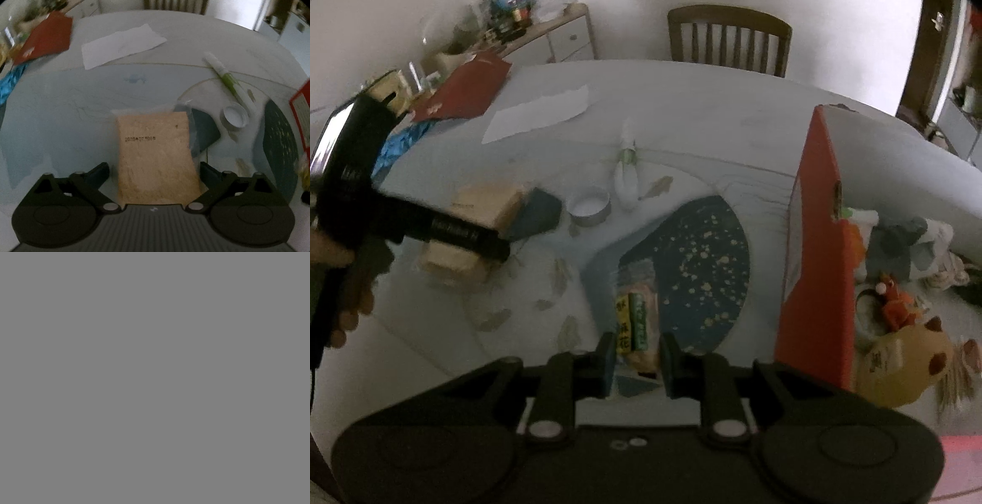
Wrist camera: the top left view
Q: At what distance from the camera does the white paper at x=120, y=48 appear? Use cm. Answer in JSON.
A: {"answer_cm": 25.4}
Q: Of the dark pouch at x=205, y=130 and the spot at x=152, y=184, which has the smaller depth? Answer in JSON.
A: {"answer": "spot at x=152, y=184"}
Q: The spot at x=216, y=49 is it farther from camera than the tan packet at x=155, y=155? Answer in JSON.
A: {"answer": true}
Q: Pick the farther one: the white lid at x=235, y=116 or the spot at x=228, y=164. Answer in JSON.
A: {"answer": "white lid at x=235, y=116"}
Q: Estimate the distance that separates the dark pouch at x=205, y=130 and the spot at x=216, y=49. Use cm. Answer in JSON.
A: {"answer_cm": 20.4}
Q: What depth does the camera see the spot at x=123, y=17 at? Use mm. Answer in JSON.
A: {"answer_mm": 333}
